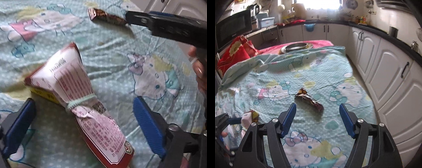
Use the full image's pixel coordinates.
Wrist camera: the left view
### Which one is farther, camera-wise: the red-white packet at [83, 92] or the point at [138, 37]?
The point at [138, 37].

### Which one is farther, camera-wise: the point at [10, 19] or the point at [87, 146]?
The point at [10, 19].

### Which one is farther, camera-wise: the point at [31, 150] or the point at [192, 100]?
The point at [192, 100].

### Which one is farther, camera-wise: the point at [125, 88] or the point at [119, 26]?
The point at [119, 26].

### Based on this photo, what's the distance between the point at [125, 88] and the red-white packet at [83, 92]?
About 68 mm.

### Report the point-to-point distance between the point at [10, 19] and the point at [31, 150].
About 173 mm.

